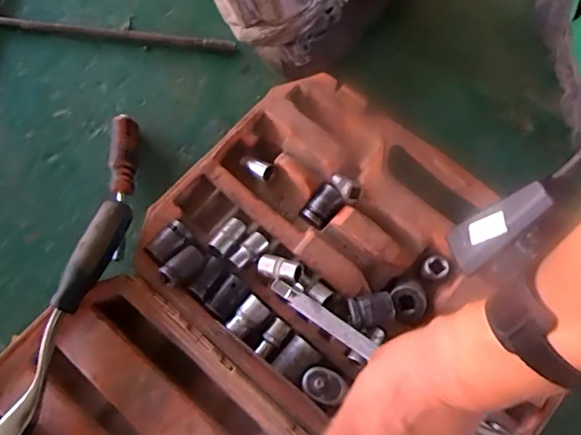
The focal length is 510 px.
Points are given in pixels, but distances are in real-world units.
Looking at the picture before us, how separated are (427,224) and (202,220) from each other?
0.721 ft

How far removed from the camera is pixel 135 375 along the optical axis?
454 millimetres

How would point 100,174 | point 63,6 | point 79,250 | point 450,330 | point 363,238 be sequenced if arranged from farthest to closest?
point 63,6 → point 100,174 → point 363,238 → point 79,250 → point 450,330

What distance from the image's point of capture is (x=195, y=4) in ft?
2.125

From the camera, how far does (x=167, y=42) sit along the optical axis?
0.602 metres

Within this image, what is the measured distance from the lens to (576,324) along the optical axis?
0.231 metres

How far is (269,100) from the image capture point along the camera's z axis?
1.751 ft

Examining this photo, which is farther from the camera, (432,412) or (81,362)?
(81,362)

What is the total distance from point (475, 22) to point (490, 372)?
50.4cm

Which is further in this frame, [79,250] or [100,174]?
[100,174]

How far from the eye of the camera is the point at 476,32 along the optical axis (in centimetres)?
64.2

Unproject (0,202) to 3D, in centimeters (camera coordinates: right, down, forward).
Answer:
(-30.7, -1.6, 53.0)

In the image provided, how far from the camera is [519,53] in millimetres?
638

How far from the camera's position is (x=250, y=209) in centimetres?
50.4

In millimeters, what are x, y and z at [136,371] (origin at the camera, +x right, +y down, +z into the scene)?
(-139, 138, 455)

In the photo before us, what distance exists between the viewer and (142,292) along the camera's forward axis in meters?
0.465

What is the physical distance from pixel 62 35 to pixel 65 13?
0.034 m

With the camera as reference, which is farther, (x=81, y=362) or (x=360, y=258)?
(x=360, y=258)

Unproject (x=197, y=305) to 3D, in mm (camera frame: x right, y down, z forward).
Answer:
(-85, 81, 468)

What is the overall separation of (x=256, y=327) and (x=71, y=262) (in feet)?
0.570

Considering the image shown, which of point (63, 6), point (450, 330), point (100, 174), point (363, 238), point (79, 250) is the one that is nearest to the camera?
point (450, 330)

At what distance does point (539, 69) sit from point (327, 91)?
0.280 metres

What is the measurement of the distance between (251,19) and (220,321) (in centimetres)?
27.9
